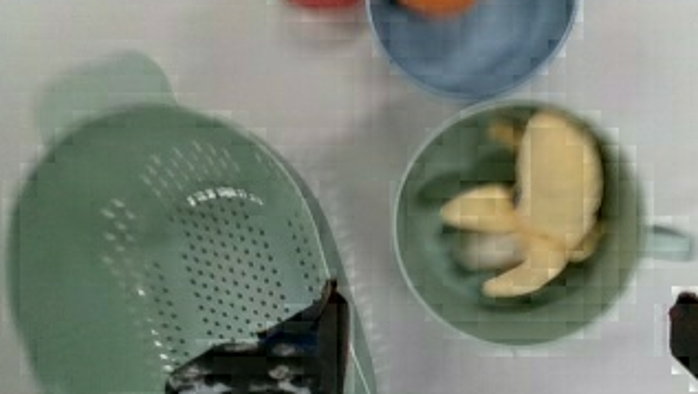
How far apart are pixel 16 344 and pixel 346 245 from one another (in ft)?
0.624

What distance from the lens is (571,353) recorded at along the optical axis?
0.405 m

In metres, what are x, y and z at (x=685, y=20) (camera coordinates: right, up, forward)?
(0.209, 0.110, 0.413)

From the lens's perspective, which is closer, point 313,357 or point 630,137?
point 313,357

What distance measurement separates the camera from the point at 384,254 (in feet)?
1.312

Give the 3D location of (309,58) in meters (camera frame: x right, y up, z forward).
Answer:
(-0.023, 0.082, 0.400)

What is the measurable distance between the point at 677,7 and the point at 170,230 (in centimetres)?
33.5

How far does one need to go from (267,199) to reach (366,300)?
84 millimetres

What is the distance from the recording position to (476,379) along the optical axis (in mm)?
402

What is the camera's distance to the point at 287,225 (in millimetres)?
384

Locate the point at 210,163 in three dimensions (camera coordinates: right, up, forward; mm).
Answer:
(-76, 18, 374)

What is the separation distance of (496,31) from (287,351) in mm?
316

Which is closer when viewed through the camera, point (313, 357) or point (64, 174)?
point (313, 357)

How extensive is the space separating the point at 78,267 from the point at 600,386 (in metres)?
0.309

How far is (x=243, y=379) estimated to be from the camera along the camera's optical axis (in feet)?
0.367

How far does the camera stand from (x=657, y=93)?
0.411 meters

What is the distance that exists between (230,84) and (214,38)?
1.10 inches

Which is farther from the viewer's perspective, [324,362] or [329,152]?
[329,152]

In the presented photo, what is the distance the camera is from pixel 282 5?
1.312ft

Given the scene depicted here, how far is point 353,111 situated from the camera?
400mm

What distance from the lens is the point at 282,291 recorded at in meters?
0.387
